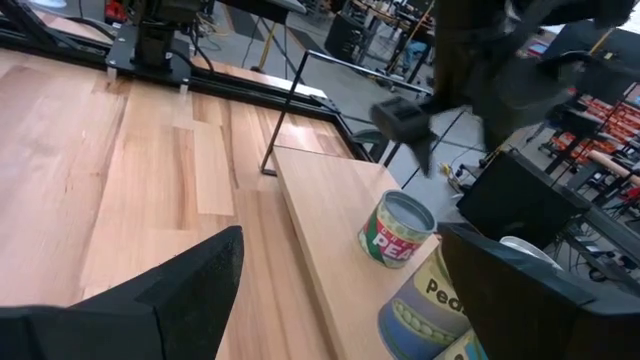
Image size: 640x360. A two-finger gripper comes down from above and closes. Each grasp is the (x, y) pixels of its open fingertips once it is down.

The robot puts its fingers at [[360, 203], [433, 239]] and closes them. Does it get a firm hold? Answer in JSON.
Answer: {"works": true}

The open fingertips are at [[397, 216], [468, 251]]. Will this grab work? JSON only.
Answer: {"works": false, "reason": "finger_hits_object"}

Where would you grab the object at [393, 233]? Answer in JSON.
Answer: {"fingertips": [[371, 204], [426, 255]]}

